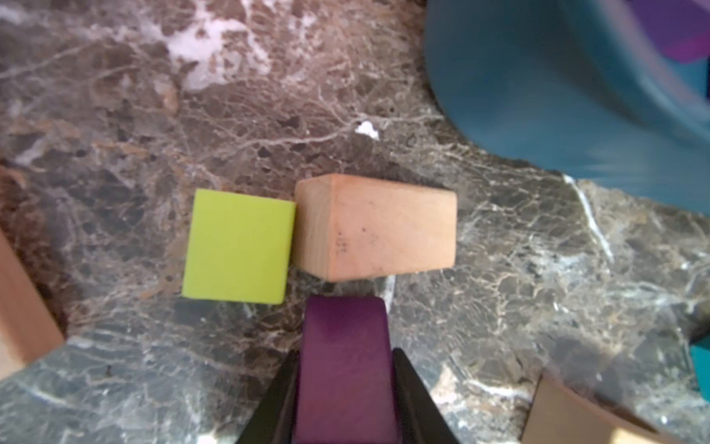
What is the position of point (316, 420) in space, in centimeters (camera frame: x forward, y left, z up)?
(6.9, 1.0, -4.7)

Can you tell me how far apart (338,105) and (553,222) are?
10.6cm

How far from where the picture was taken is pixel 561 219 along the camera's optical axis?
0.406 feet

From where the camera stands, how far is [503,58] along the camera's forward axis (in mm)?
65

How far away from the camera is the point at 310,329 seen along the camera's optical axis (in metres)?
0.08

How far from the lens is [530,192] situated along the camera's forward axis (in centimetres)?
12.0

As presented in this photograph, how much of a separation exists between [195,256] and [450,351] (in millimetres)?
102

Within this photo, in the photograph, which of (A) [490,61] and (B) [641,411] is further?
(B) [641,411]

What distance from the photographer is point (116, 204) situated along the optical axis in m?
0.08

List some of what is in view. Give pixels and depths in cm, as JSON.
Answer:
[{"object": "held brick", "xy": [343, 393], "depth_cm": 7.3}]

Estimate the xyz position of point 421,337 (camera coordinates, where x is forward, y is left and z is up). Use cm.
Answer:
(11.0, -2.6, -4.3)

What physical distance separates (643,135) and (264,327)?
11.8cm

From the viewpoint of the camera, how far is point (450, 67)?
0.08 meters

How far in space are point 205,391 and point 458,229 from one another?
11.0 centimetres

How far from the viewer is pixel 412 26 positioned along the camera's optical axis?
10.5 cm

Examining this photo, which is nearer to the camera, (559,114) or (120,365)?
(559,114)

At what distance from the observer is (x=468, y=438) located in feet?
0.38

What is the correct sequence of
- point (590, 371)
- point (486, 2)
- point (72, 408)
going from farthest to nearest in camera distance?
point (590, 371) → point (72, 408) → point (486, 2)
